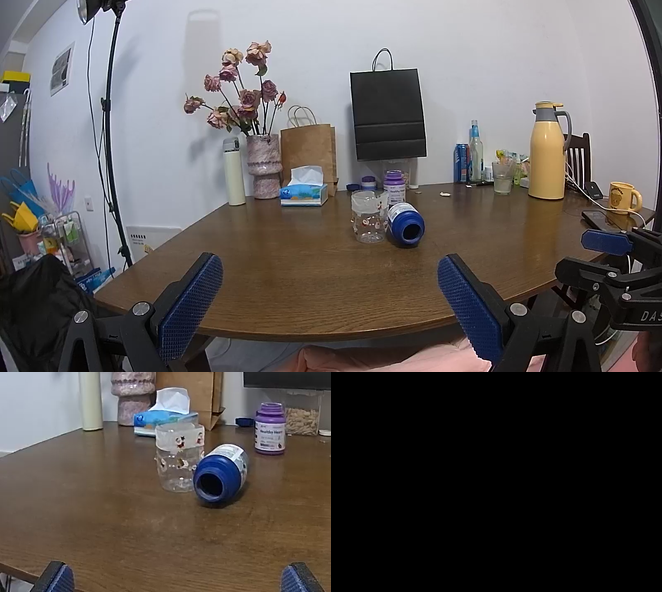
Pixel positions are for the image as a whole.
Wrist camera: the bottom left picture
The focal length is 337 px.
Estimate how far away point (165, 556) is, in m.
0.322
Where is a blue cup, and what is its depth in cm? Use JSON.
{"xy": [219, 475], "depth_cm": 40.6}
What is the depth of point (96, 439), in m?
0.852
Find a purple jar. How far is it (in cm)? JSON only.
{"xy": [269, 428], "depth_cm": 63.8}
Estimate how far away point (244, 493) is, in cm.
47.2
